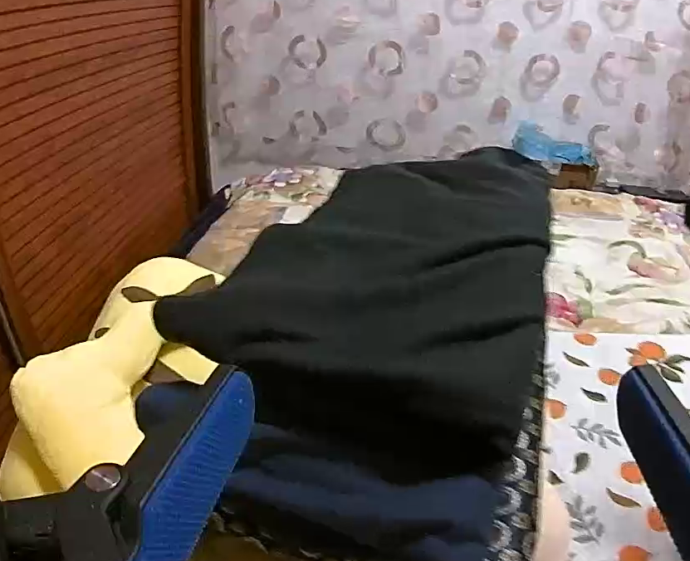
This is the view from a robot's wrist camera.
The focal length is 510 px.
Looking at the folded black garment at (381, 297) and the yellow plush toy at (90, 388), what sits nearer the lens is the folded black garment.
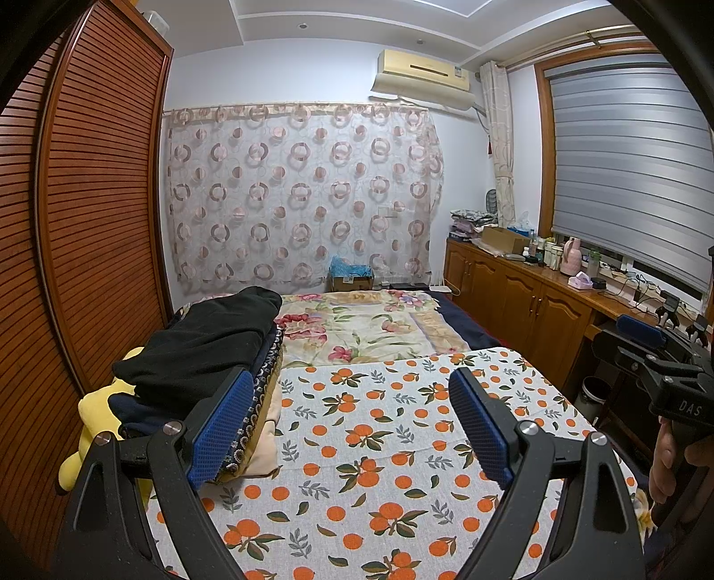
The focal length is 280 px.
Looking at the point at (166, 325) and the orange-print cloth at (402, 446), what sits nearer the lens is the orange-print cloth at (402, 446).
